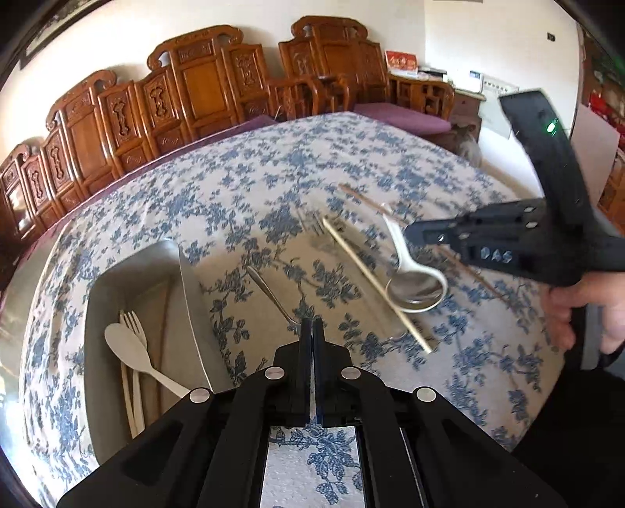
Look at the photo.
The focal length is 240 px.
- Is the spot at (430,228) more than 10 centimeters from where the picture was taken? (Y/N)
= Y
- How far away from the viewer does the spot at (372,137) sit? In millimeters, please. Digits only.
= 488
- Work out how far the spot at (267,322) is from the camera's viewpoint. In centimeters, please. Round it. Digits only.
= 20
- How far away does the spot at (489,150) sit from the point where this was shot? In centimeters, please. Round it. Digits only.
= 126
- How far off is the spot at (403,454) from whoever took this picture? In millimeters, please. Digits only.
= 42
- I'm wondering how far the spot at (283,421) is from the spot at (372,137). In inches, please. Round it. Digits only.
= 22
